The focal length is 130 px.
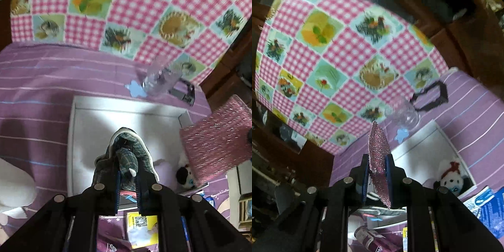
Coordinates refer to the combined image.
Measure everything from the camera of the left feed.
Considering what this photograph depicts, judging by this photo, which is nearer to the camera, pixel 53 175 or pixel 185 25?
pixel 53 175

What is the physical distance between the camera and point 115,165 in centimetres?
9.6

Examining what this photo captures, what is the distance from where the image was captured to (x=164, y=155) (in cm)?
26.6

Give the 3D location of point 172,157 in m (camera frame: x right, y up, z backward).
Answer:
(0.100, -0.068, -0.269)

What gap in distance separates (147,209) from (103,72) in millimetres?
342

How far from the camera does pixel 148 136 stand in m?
0.278

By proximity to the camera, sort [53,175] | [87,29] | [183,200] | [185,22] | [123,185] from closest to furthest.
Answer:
[183,200] < [123,185] < [53,175] < [185,22] < [87,29]

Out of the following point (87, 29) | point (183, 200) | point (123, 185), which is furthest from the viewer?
point (87, 29)

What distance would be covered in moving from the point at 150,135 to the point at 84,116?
0.466ft

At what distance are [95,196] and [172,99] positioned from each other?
1.180 feet

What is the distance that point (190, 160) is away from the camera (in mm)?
132

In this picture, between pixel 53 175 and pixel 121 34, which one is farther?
pixel 121 34

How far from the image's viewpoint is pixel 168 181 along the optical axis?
0.217 meters

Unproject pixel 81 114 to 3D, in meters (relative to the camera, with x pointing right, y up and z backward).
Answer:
(-0.089, 0.022, -0.251)

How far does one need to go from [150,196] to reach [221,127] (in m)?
0.114

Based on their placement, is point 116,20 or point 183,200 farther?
point 116,20

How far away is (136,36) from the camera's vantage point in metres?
0.319

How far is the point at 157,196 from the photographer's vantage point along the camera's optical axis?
0.228 ft

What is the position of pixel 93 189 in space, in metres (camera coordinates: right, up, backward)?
(-0.021, -0.039, -0.074)

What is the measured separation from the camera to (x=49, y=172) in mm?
185

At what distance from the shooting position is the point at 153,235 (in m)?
0.158

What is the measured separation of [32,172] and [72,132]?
4.12 inches

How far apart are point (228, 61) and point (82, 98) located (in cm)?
53.2
